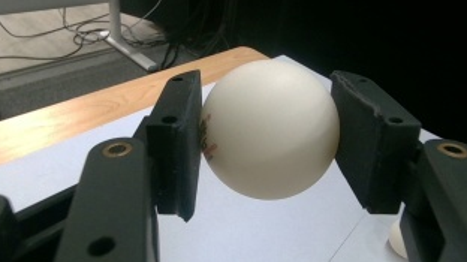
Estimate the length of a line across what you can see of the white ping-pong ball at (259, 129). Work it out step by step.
Real size: about 4.3 cm
Endpoints: (202, 129), (339, 129)
Size in the image = 339 - 202 = 137 px
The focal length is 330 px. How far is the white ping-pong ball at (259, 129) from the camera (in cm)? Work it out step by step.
Depth = focal length * real size / size in the image = 330 * 4.3 / 137 = 10.4 cm
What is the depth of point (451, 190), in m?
0.064
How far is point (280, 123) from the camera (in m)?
0.095
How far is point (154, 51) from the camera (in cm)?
208.4
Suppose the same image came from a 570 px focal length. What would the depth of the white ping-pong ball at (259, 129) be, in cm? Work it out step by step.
Depth = focal length * real size / size in the image = 570 * 4.3 / 137 = 17.9 cm
